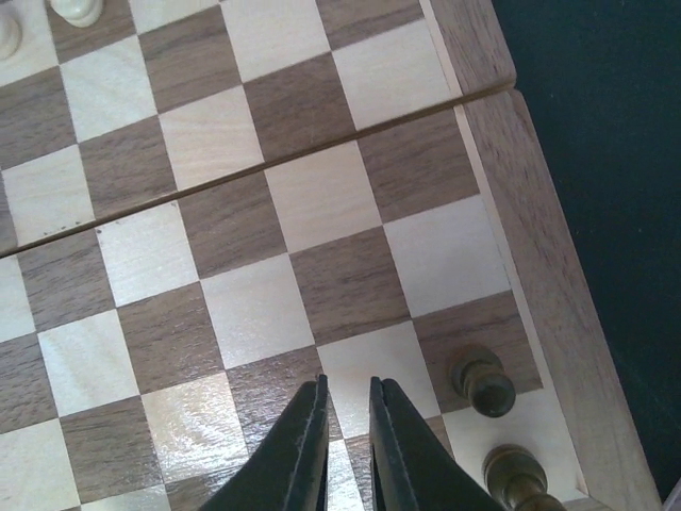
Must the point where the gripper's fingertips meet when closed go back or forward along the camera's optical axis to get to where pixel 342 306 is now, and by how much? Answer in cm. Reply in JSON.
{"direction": "forward", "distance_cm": 3.3}

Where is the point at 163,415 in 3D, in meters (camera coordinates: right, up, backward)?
(-0.056, -0.052, -0.134)

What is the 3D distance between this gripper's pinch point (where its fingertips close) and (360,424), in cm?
3.6

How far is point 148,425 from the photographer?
0.135m

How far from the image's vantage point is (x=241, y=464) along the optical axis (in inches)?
5.15

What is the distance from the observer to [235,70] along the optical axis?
0.445 feet

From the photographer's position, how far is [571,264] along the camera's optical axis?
4.75 inches

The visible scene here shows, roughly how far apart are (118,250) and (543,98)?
15.6cm

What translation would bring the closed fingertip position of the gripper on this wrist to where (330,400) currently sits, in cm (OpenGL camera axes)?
(-0.5, -1.1, -3.2)

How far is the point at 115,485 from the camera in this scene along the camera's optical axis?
0.135 meters

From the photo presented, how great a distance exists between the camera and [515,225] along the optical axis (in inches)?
4.83

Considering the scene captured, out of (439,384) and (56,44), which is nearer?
(439,384)

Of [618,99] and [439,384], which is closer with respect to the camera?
[439,384]

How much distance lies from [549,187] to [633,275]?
5.1cm

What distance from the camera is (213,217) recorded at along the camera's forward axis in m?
0.134

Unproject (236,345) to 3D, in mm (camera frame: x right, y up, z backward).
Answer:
(-32, -28, -132)

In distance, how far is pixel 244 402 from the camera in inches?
5.16

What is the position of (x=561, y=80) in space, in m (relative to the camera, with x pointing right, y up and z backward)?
(0.080, 0.063, -0.147)

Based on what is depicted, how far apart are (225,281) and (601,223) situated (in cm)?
13.0

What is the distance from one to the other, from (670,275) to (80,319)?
20.0cm

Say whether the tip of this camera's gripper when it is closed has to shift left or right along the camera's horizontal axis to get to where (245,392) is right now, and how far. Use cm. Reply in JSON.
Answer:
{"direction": "left", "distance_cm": 3.1}

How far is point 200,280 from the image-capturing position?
0.440 ft

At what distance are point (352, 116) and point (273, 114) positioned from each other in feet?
0.083

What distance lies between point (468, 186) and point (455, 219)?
1.1 centimetres
